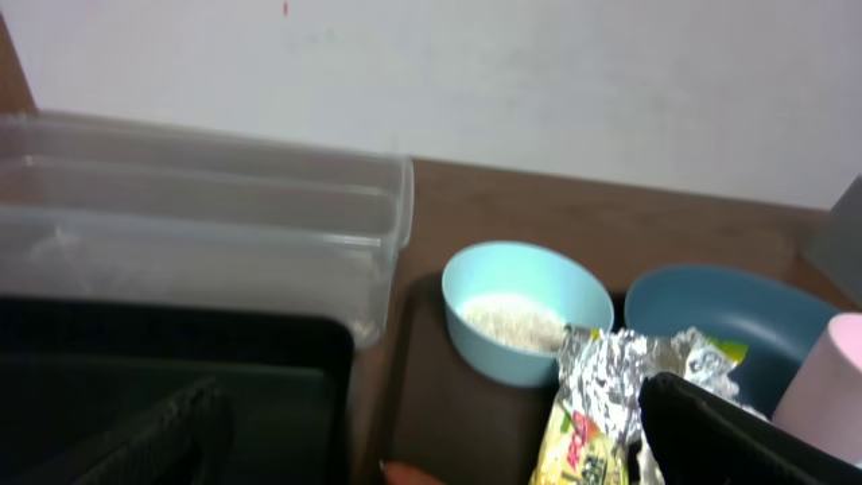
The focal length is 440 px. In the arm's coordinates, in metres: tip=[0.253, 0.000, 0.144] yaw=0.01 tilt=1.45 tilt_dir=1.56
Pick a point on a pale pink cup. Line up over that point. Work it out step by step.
Pale pink cup: pixel (818, 412)
Going straight down, the gripper lands: below the image
Offset right in the image ~ 0.233 m
Offset up in the image ~ 0.091 m
Image right, in the arm's axes = (cos(yaw), sin(yaw)) = (cos(0.01), sin(0.01)) = (1.000, 0.010)
Image up, in the arm's axes = (-sin(yaw), cos(yaw)) = (-0.010, 1.000)
Move = offset right * image right + offset up * image up = 0.233 * (1.000, 0.010) + 0.091 * (-0.010, 1.000) = (0.232, 0.093) m
Goal = tip + move = (0.253, 0.000) + (0.232, 0.093) = (0.485, 0.093) m
Length of the move = sqrt(0.232**2 + 0.093**2) = 0.250 m
Lined up to begin with (within 0.02 m)? 0.250 >= 0.02, so no
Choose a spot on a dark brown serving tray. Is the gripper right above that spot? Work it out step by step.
Dark brown serving tray: pixel (462, 426)
Going straight down, the gripper lands: below the image
Offset right in the image ~ 0.040 m
Offset up in the image ~ 0.100 m
Image right, in the arm's axes = (cos(yaw), sin(yaw)) = (cos(0.01), sin(0.01)) = (1.000, 0.010)
Image up, in the arm's axes = (-sin(yaw), cos(yaw)) = (-0.010, 1.000)
Move = offset right * image right + offset up * image up = 0.040 * (1.000, 0.010) + 0.100 * (-0.010, 1.000) = (0.039, 0.100) m
Goal = tip + move = (0.253, 0.000) + (0.039, 0.100) = (0.292, 0.100) m
Length of the move = sqrt(0.039**2 + 0.100**2) = 0.107 m
Lined up (within 0.02 m)? 0.107 >= 0.02, so no
